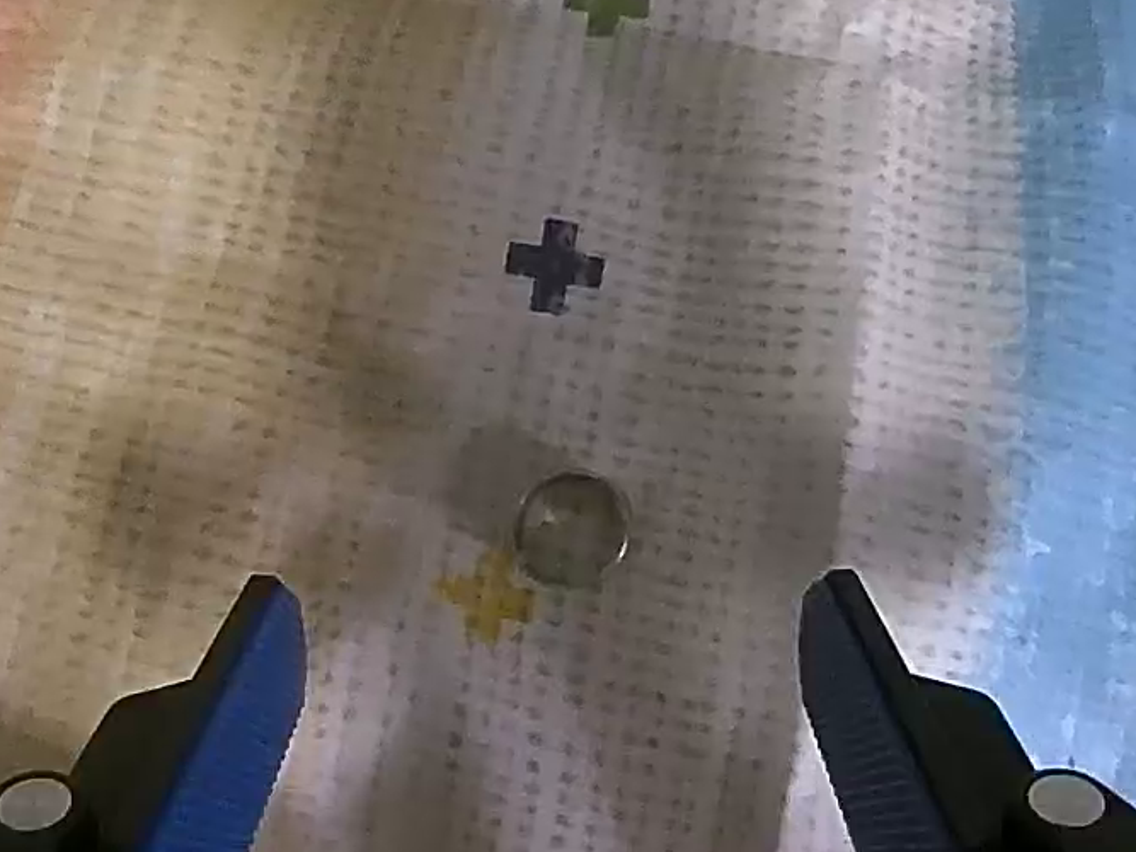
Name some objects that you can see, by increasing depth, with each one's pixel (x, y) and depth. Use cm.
- small round metal disc: [1061, 798], 7.2 cm
- small round metal disc: [573, 527], 16.5 cm

